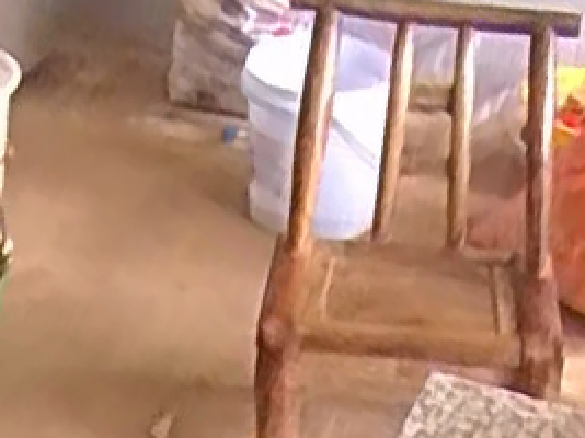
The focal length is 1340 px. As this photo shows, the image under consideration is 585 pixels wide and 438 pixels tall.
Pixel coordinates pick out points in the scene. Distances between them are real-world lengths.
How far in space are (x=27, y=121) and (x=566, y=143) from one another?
40.98 inches

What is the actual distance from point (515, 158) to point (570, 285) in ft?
0.80

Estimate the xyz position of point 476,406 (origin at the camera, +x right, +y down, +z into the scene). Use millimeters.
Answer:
(146, 149, 1057)

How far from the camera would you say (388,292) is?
1.69 meters

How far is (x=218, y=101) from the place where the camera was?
2507 millimetres

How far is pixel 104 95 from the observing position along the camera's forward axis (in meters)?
2.65

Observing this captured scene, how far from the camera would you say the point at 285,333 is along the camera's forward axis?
1675 mm

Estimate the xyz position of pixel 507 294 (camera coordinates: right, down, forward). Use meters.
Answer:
(0.285, 0.101, 1.763)

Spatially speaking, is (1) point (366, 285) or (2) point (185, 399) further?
(2) point (185, 399)

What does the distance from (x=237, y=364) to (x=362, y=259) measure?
0.30 metres

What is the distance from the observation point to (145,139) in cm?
253.3

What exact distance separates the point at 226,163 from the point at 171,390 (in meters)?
0.62

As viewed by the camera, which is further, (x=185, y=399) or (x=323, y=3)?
(x=185, y=399)

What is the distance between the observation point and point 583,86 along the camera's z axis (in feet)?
7.81

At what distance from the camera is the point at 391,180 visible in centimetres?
185.4

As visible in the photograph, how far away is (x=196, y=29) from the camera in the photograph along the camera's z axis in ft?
8.17

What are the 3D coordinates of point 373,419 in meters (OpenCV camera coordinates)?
(0.107, 0.263, 1.755)

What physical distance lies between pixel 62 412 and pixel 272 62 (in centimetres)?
73.9

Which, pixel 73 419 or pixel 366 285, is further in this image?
pixel 73 419

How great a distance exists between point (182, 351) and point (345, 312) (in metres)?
0.44

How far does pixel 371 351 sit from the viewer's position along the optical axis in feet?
5.35
